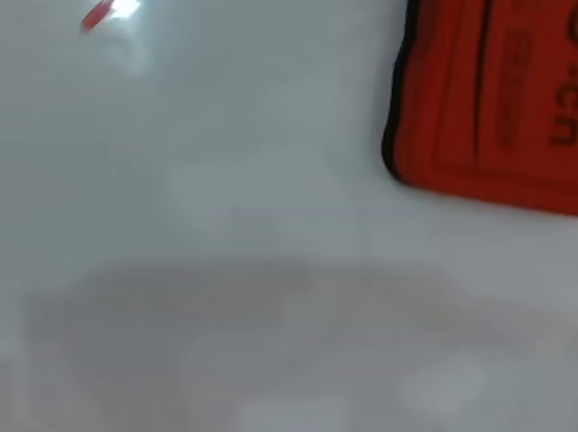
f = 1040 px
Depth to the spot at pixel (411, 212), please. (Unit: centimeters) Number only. 25.2
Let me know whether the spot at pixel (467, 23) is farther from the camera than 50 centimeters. no
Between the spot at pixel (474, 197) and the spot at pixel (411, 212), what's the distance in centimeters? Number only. 1.6
